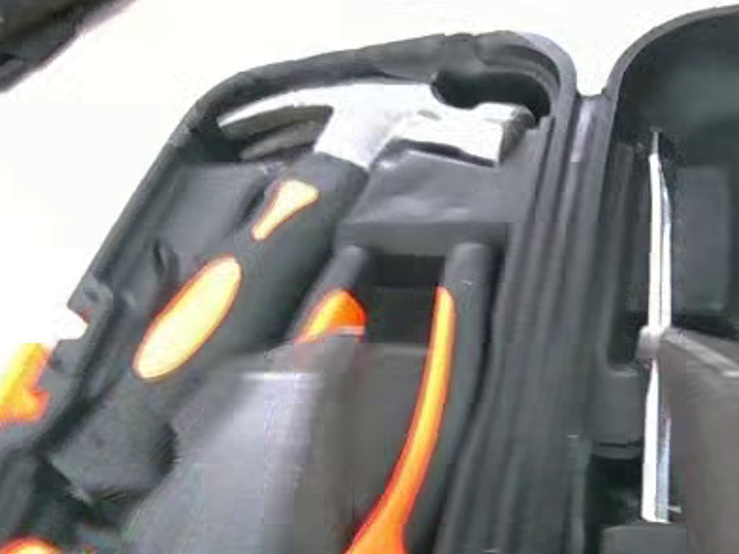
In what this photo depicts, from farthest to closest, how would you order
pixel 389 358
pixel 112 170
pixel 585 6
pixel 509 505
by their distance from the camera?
pixel 112 170 > pixel 585 6 > pixel 389 358 > pixel 509 505

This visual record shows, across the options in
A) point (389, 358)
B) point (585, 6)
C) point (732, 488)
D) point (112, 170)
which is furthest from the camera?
point (112, 170)

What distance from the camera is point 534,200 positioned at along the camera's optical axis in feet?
0.60

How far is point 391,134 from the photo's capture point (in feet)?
0.74

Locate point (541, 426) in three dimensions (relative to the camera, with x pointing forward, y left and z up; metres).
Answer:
(0.146, -0.034, -0.030)

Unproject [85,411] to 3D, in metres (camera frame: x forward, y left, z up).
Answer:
(0.201, 0.074, -0.036)

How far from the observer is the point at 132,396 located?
197 mm

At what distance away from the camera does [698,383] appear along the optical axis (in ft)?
0.30

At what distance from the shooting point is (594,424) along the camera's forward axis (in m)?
0.15

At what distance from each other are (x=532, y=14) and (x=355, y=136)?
0.318ft

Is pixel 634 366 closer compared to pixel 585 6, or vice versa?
pixel 634 366

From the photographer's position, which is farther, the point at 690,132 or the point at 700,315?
the point at 690,132

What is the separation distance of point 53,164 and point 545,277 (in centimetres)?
25.5

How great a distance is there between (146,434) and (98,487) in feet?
0.05

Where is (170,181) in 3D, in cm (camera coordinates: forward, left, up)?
(25.0, 6.4, 3.0)

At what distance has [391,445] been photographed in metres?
0.16

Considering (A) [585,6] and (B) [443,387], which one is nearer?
(B) [443,387]

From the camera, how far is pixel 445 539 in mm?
139

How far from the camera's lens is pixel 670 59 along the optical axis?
0.20 m

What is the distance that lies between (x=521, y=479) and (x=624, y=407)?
27mm

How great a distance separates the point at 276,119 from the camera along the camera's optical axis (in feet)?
0.83

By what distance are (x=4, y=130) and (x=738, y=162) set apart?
1.102 ft

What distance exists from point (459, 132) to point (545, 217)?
5.0 centimetres
